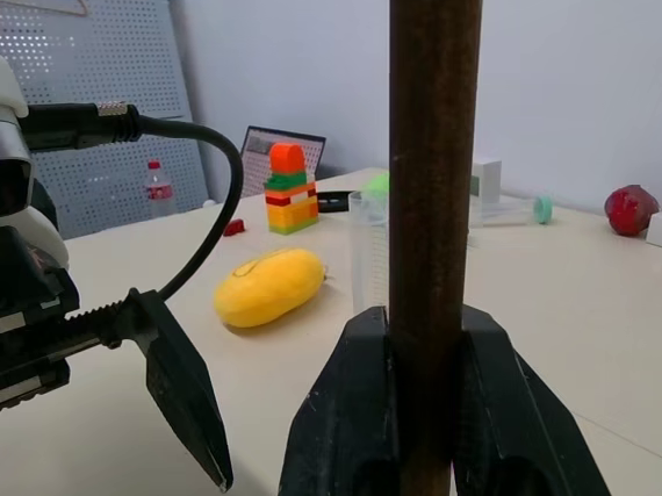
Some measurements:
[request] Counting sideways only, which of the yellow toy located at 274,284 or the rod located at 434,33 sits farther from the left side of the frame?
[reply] the rod
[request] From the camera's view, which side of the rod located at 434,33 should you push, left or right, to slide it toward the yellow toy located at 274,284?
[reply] right
